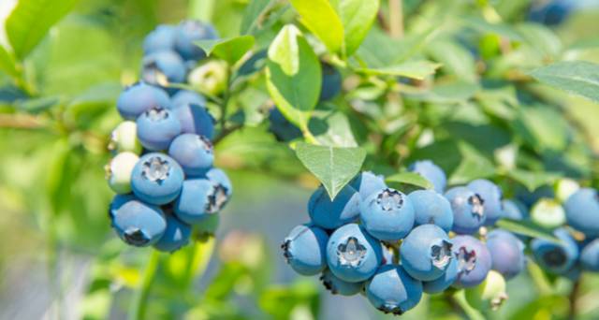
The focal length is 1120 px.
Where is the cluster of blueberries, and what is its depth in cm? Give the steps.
Location: (165, 150)
Endpoints: (161, 249), (170, 26)
Apparent span = sqrt((170 - 161)^2 + (249 - 26)^2) = 223 px
Real span: about 6.6 cm
Distance from the camera = focal length * real span / apparent span = 1120 * 6.6 / 223 = 33.1 cm
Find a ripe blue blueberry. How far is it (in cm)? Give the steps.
Location: (353, 254)
Endpoints: (338, 228), (368, 278)
Apparent span = sqrt((368 - 338)^2 + (278 - 228)^2) = 58 px
Real span: about 1.6 cm
Distance from the camera = focal length * real span / apparent span = 1120 * 1.6 / 58 = 30.9 cm
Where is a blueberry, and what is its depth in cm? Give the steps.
Location: (393, 290)
Endpoints: (366, 284), (421, 297)
Apparent span = sqrt((421 - 366)^2 + (297 - 284)^2) = 57 px
Real span: about 1.5 cm
Distance from the camera = focal length * real span / apparent span = 1120 * 1.5 / 57 = 29.5 cm
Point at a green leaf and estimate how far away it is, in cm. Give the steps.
Location: (293, 75)
Endpoints: (287, 24), (299, 127)
Apparent span = sqrt((299 - 287)^2 + (127 - 24)^2) = 104 px
Real span: about 3.2 cm
Distance from the camera = focal length * real span / apparent span = 1120 * 3.2 / 104 = 34.5 cm
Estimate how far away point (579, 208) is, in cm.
36.4
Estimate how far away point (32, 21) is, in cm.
37.9
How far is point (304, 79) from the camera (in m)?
0.344
